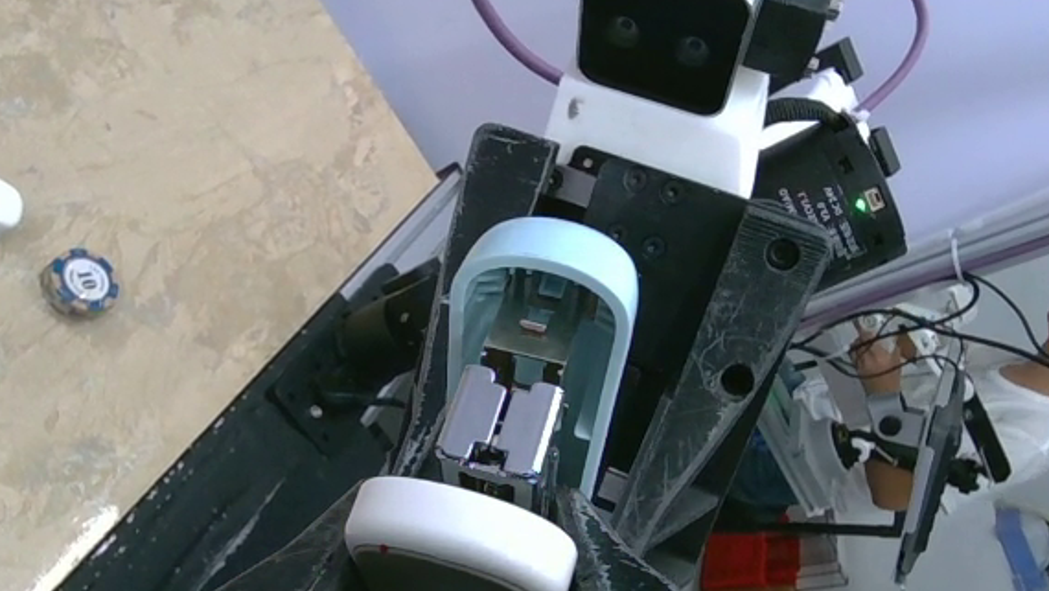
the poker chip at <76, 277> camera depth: 0.470 metres
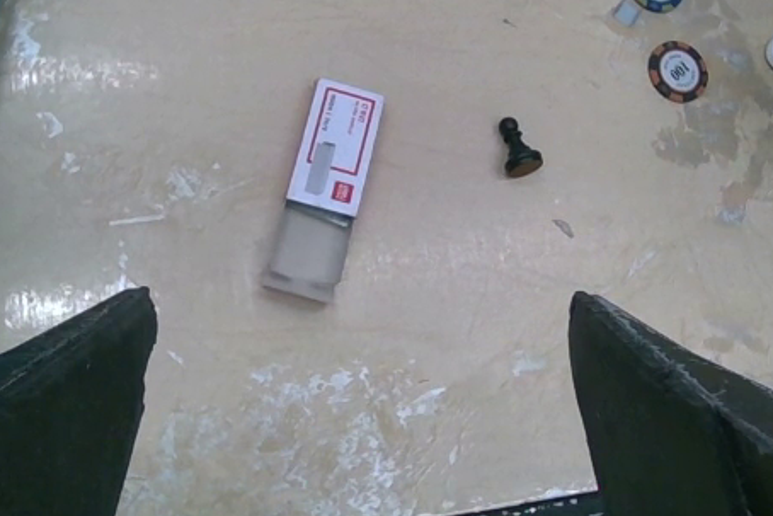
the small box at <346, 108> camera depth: 0.382 metres
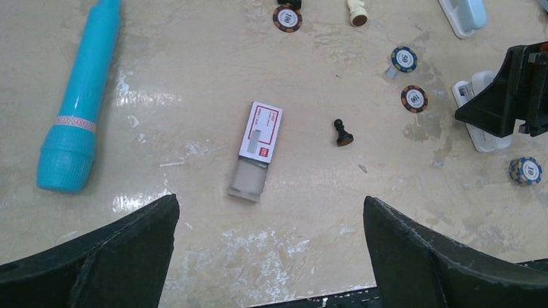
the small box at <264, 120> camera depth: 0.380 metres
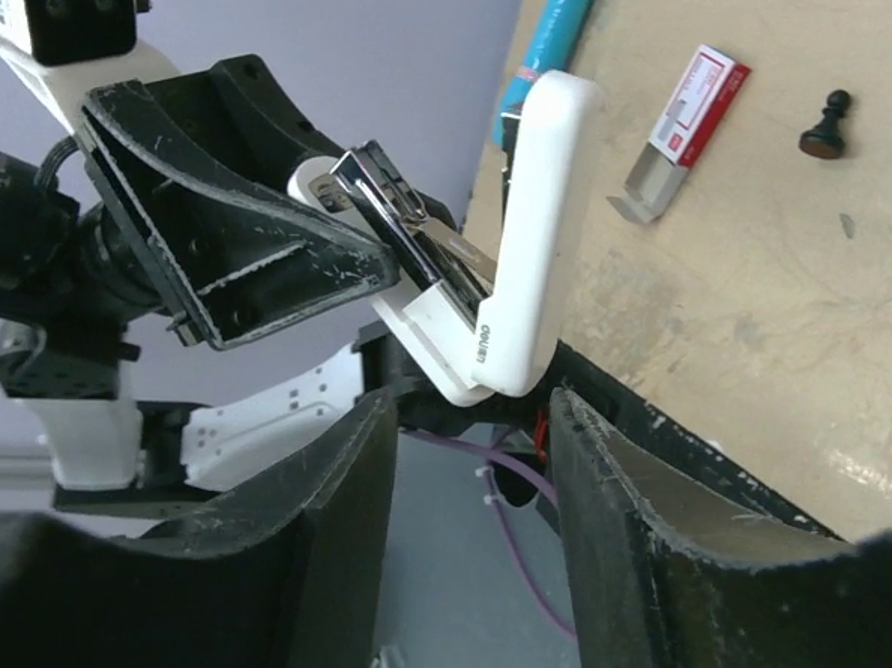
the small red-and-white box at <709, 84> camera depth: 0.395 metres
